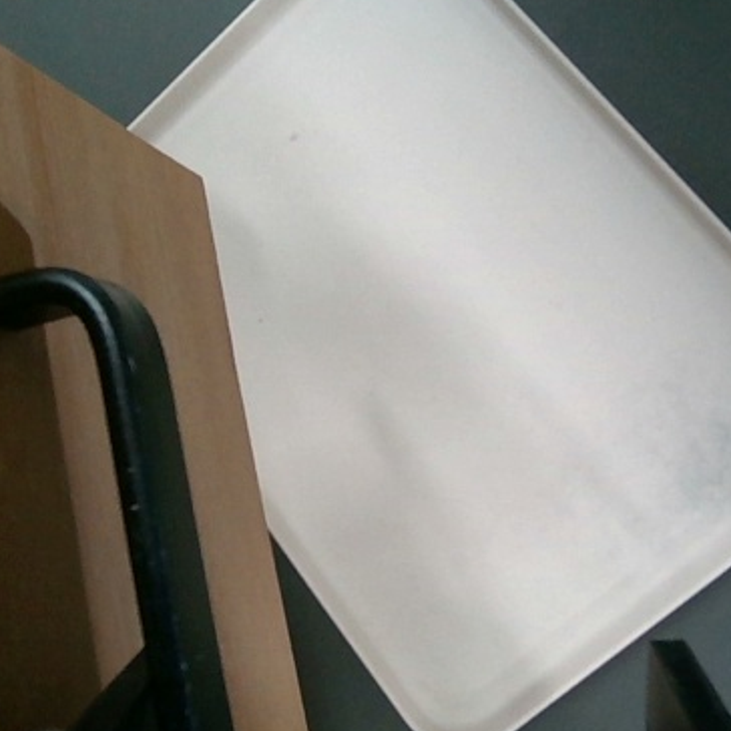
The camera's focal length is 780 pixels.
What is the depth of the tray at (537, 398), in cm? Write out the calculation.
Real span ≈ 38.8 cm
Opposite edges: (193, 64), (682, 602)
Apparent span = √((682 - 193)² + (602 - 64)²) = 727 px
Depth = focal length × real span / apparent span = 780 × 38.8 / 727 = 41.6 cm
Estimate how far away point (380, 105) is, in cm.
41.3
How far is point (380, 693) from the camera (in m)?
0.40
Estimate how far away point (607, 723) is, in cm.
37.1
